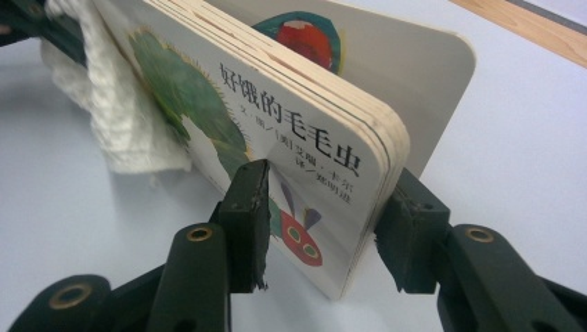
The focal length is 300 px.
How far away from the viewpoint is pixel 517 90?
0.253 m

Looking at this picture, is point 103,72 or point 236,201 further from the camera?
point 103,72

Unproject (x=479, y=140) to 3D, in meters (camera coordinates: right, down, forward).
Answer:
(0.138, -0.019, 0.222)

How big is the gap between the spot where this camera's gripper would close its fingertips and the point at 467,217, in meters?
0.124

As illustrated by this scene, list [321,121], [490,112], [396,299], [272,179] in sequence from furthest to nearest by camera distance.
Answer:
[490,112] → [396,299] → [272,179] → [321,121]

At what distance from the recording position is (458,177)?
0.202 metres

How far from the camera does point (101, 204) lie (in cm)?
20.3

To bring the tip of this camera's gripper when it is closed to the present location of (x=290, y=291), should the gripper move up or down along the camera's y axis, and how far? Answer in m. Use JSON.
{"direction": "down", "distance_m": 0.062}

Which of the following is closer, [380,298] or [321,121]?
[321,121]

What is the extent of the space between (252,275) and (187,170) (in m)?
0.154

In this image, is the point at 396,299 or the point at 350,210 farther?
the point at 396,299

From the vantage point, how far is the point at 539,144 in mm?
217

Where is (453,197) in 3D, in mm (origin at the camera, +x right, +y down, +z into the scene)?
(104, 20, 193)

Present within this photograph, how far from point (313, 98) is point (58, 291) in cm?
6.1

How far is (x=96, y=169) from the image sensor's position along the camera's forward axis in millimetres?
221

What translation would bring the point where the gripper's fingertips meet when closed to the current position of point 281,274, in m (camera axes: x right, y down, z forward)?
(-0.015, 0.055, 0.057)

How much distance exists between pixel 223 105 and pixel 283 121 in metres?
0.029

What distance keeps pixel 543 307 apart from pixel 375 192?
0.033m

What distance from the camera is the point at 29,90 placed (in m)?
0.283

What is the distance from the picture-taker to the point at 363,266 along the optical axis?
16.9cm

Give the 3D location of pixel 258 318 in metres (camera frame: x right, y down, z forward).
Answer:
(-0.018, 0.080, 0.155)

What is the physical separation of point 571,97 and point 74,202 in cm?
38.9

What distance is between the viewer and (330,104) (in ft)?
0.200

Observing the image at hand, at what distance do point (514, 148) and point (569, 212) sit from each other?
5.3 cm

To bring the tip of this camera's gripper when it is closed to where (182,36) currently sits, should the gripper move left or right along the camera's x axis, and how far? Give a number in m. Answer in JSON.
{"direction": "left", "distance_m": 0.041}

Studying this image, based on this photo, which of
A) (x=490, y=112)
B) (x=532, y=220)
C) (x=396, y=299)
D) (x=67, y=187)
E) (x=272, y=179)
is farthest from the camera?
(x=490, y=112)

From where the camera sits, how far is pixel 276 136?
3.19 inches
